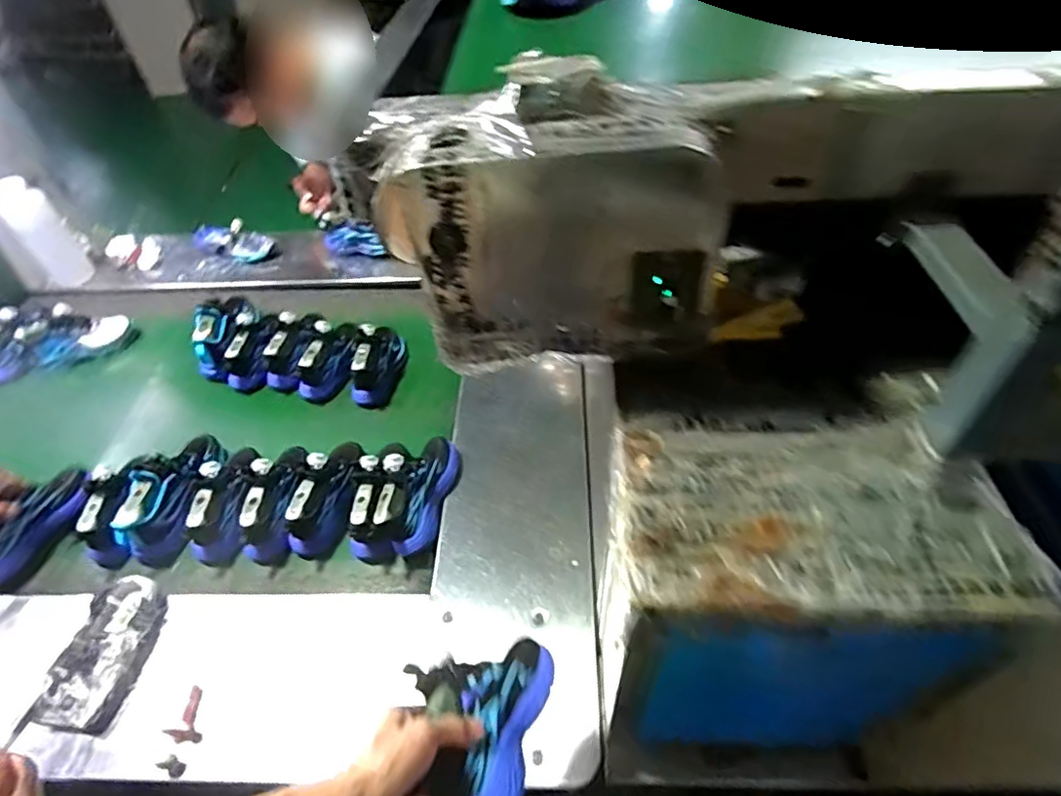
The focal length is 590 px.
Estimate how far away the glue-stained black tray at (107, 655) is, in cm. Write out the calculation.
Endpoints: (151, 579), (59, 731)
True span ≈ 24.5 cm
Apparent span = √((151 − 59)² + (731 − 579)²) = 178 px
Distance from the camera = focal length × true span / apparent span = 590 × 24.5 / 178 = 81.2 cm
